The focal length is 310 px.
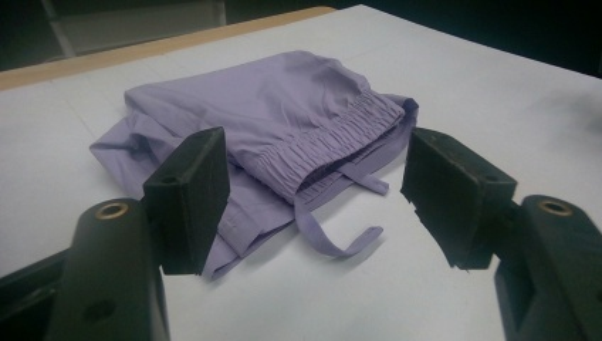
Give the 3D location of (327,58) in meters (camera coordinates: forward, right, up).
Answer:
(0.309, 0.026, 0.112)

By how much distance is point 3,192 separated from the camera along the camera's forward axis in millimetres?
202

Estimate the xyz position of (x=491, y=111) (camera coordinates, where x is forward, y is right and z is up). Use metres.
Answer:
(0.330, 0.206, 0.064)

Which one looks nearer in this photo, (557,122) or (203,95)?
(203,95)

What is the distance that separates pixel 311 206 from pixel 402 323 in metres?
0.086

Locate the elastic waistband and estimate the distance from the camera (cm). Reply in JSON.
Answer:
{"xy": [324, 145], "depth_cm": 21.6}

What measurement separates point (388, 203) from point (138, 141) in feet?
0.598

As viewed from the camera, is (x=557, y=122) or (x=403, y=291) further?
(x=557, y=122)

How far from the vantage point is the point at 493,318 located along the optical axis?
0.527ft

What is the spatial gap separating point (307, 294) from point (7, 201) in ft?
0.656

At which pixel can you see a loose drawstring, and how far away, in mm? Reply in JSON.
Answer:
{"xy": [314, 235], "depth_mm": 179}

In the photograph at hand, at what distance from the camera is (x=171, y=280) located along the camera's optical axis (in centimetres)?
16.6

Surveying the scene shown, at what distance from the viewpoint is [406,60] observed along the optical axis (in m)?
0.423

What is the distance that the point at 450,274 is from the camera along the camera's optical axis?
7.04 inches

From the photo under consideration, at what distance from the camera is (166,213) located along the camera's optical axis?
7.6 centimetres

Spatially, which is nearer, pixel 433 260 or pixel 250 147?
pixel 433 260

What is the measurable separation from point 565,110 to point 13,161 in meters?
0.525

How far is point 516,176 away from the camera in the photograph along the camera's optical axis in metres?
0.249

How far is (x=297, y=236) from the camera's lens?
0.631 feet
